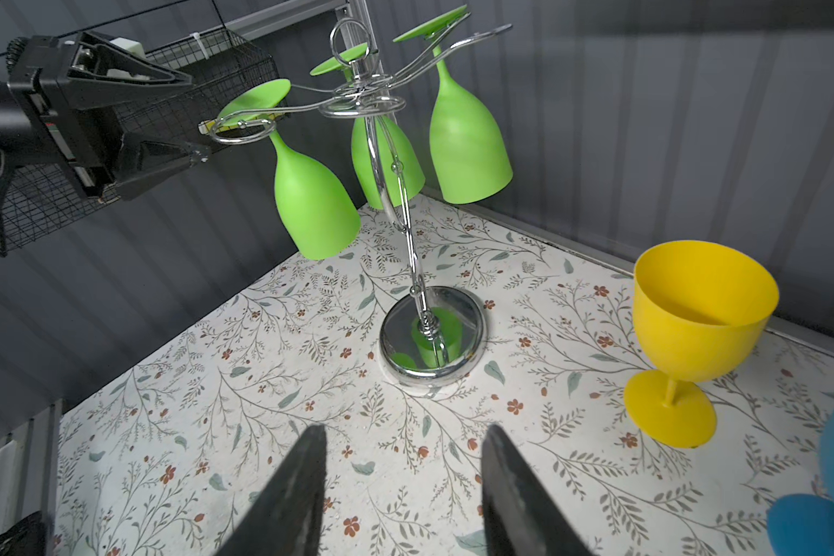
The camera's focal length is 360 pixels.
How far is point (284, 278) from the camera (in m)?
0.688
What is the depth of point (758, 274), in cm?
26.2
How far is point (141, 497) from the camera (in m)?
0.435
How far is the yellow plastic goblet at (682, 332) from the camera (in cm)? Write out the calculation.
Physical span ≈ 18.4 cm
Opposite edges: (637, 425), (725, 246)
Span in pixels = √((725 - 637)² + (425 - 246)²) = 199 px
Depth = focal length · physical span / span in pixels = 360 · 18.4 / 199 = 33.3 cm
